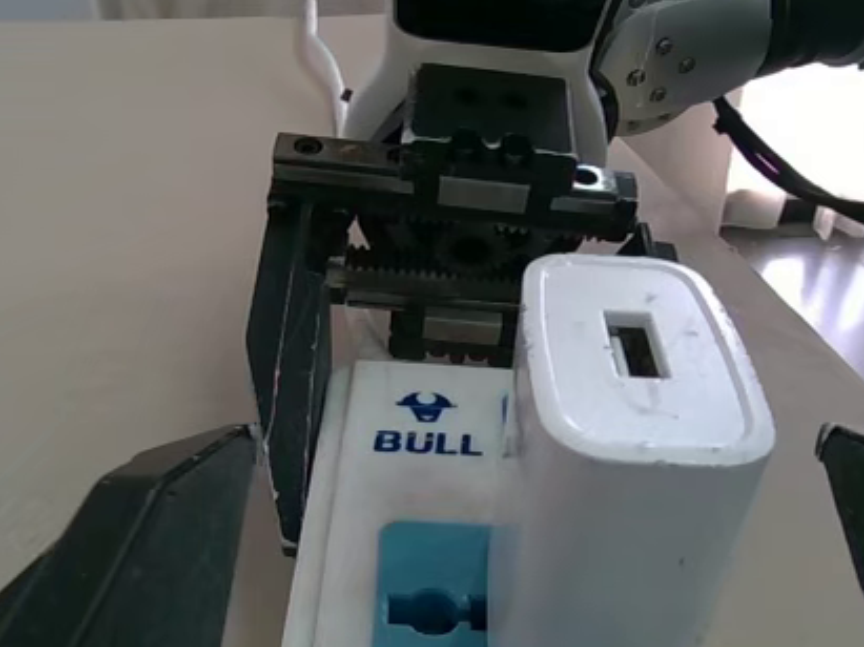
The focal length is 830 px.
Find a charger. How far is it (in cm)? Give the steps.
Position in the image: (627, 494)
Edge pixels: (516, 491), (746, 518)
Span in the image = sqrt((746 - 516)^2 + (518 - 491)^2) = 232 px
True span ≈ 2.5 cm
Distance from the camera = focal length * true span / span in the image = 830 * 2.5 / 232 = 8.9 cm
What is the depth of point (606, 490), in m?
0.085
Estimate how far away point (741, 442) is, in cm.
8.4
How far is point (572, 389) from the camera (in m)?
0.090
